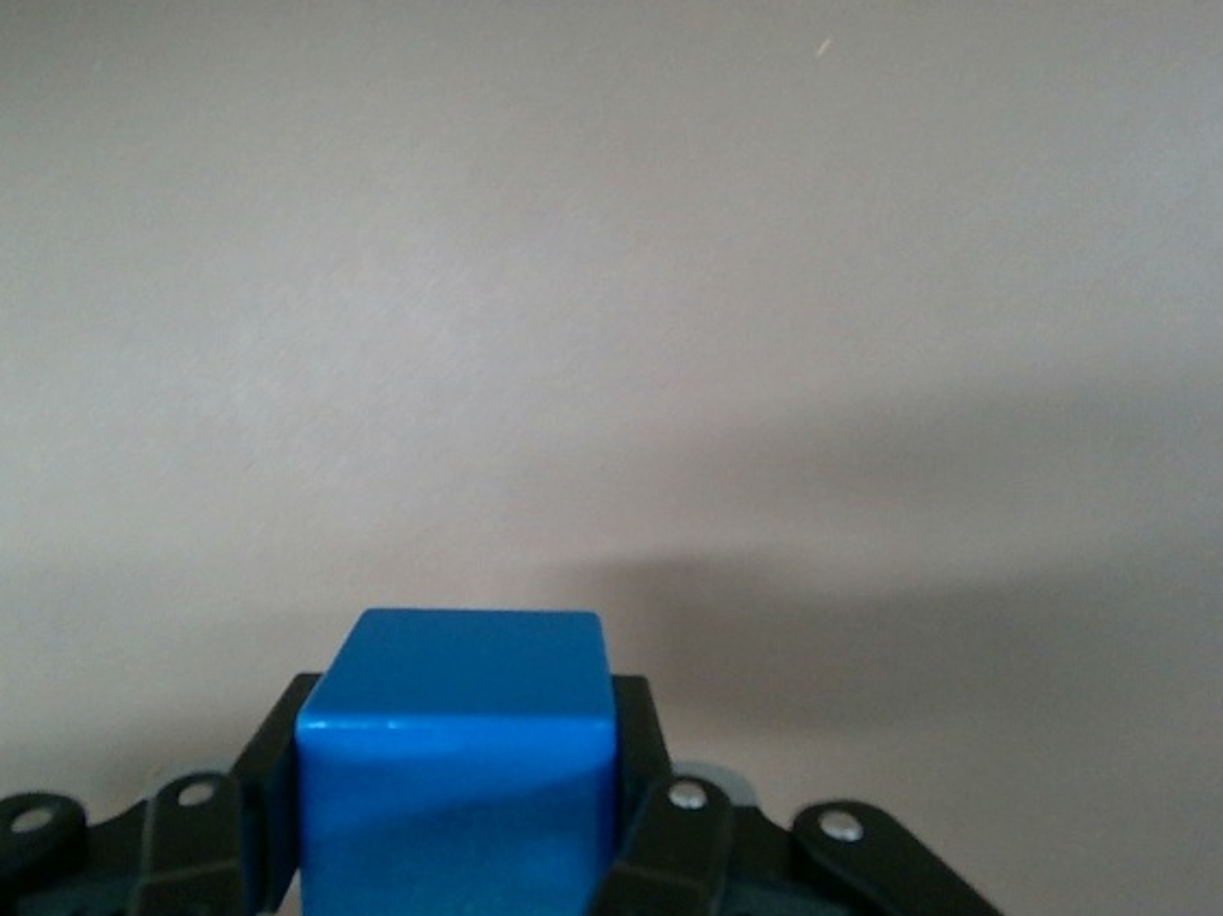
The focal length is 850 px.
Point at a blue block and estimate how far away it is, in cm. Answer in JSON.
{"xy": [454, 729], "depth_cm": 11.9}
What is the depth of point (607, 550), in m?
0.272
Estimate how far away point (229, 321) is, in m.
0.289
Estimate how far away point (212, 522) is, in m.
0.294
